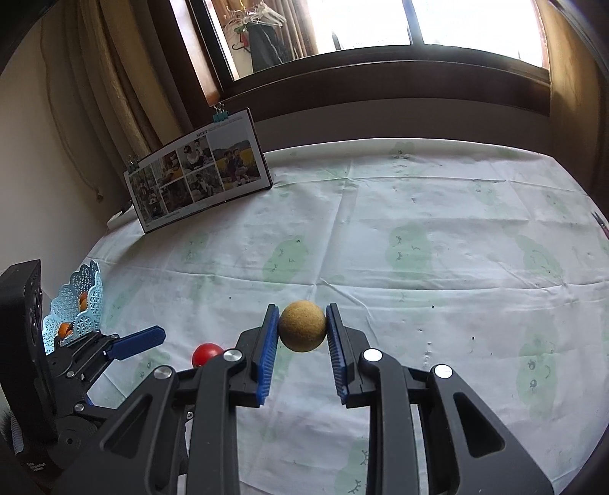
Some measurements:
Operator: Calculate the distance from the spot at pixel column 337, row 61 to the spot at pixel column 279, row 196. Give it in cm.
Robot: 58.1 cm
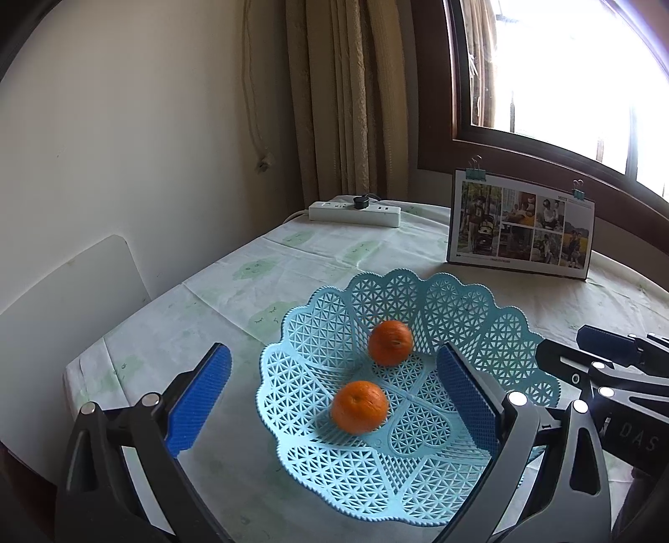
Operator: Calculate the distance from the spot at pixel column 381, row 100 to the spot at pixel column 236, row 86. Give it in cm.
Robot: 42.7 cm
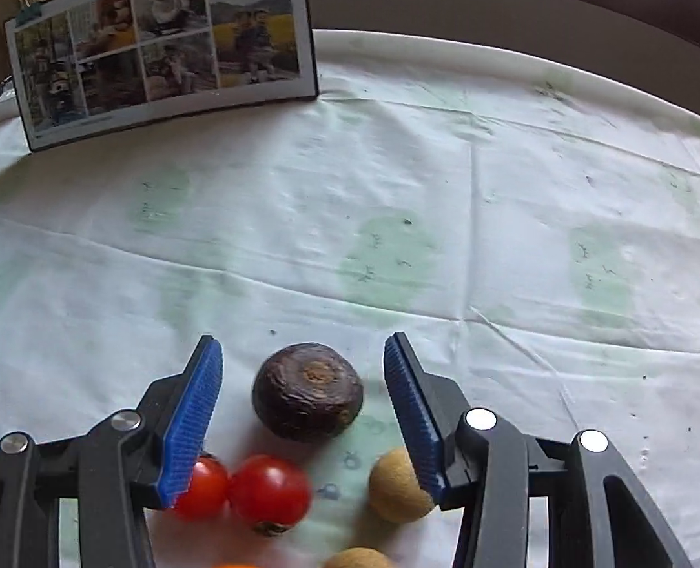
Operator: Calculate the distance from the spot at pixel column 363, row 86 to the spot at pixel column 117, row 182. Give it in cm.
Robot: 21.7 cm
